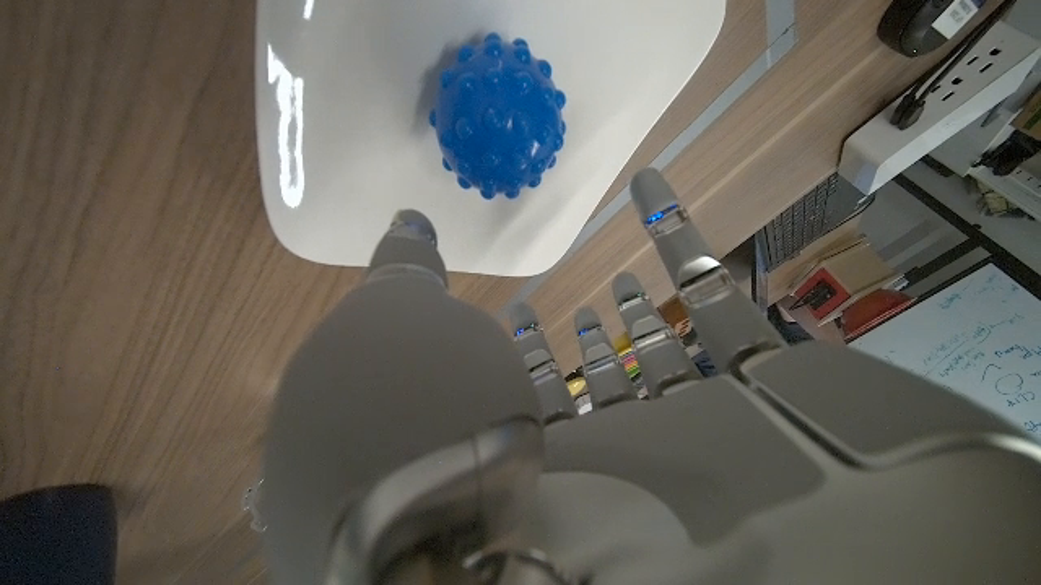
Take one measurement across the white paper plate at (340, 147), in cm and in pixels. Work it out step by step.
Physical span ≈ 21.8 cm
Edge pixels: (257, 138), (644, 138)
Span in pixels = 644 − 257 = 387 px
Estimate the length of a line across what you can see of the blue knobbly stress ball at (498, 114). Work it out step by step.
Physical span ≈ 5.2 cm
Edge pixels: (440, 144), (555, 86)
Span in pixels = √((555 − 440)² + (144 − 86)²) = 129 px
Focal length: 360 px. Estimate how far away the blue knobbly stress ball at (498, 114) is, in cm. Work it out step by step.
Distance = focal length × physical span / span in pixels = 360 × 5.2 / 129 = 14.5 cm
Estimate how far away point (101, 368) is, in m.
0.23
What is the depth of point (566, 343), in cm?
50.7
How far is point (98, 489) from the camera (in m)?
0.31
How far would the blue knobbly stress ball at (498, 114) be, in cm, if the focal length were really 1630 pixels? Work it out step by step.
Distance = focal length × physical span / span in pixels = 1630 × 5.2 / 129 = 65.7 cm
